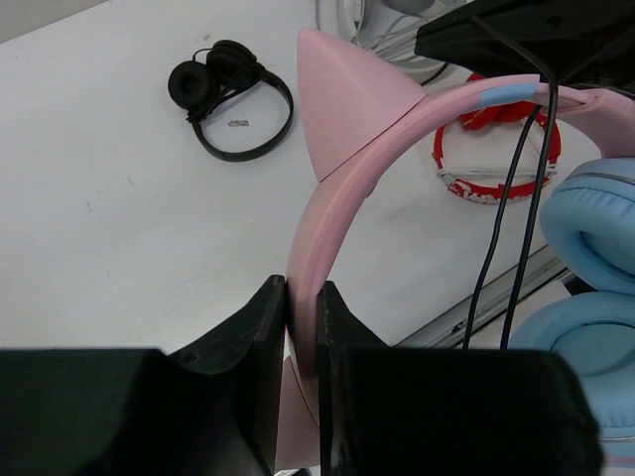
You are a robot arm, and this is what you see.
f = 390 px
Prompt: distance camera the spot at (218, 225)
Response: approximately 20.9 in

Prompt: distance camera the red-and-white headset seen at (476, 183)
Response: approximately 21.7 in

Prompt: distance camera the blue ear cups seen at (595, 228)
Response: approximately 6.5 in

Prompt: distance camera the spot at (206, 238)
Response: approximately 20.7 in

Prompt: distance camera the cat ear seen at (343, 99)
Response: approximately 4.6 in

Prompt: distance camera the pink headband seen at (377, 144)
Response: approximately 4.4 in

Prompt: Now determine: the spot at (368, 227) or the spot at (472, 97), which is farther from the camera?
Response: the spot at (368, 227)

Prompt: Depth to the spot at (383, 259), please.
Response: approximately 20.8 in

